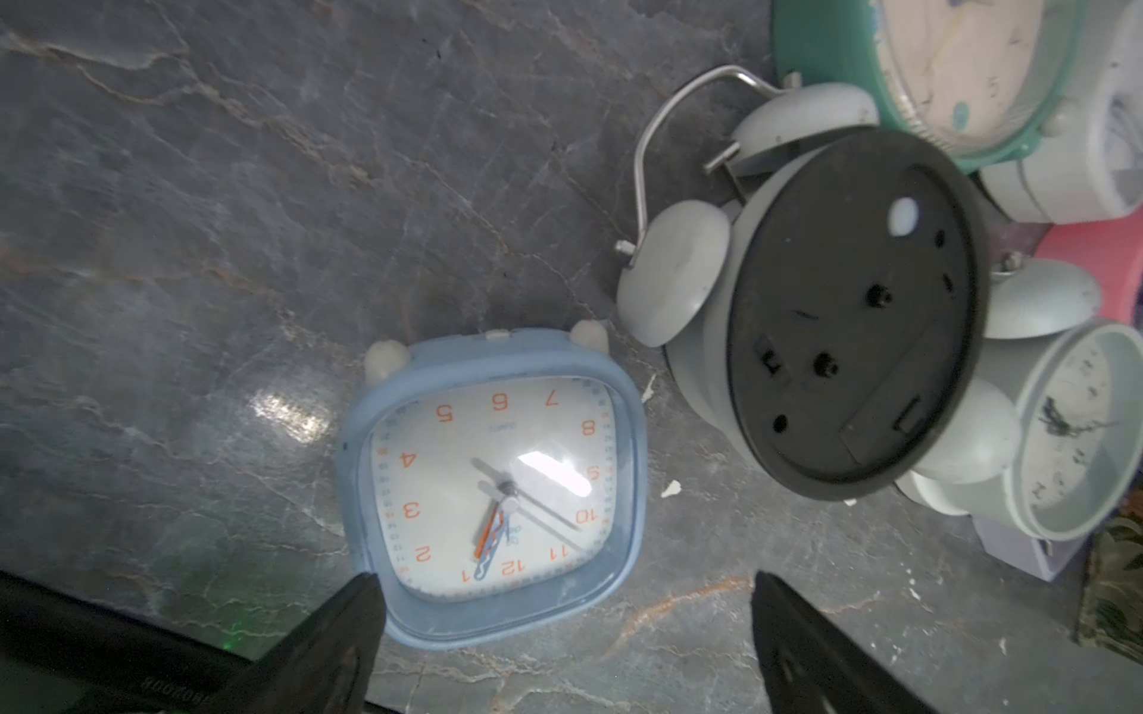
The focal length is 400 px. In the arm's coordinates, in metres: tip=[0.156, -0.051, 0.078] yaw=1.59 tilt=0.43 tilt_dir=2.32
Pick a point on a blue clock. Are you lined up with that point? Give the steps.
Blue clock: at (494, 489)
Going straight down, the gripper lands at: (534, 510)
Gap right in the picture ≈ -0.012 m
Gap up in the picture ≈ 0.009 m
Picture right, in the arm's axes = (cos(yaw), sin(yaw)) = (cos(1.59), sin(1.59)) = (-0.019, 1.000)
Picture up, in the arm's axes = (-sin(yaw), cos(yaw)) = (-1.000, -0.019)
Move = gap right × picture right + gap up × picture up = -0.012 × (-0.019, 1.000) + 0.009 × (-1.000, -0.019) = (-0.009, -0.012) m
New position = tip + move = (0.156, -0.051) + (-0.009, -0.012) = (0.147, -0.063) m
Length of the move = √((-0.009)² + (-0.012)²) = 0.015 m
Lined up (within 0.02 m)? 0.015 < 0.02, so yes
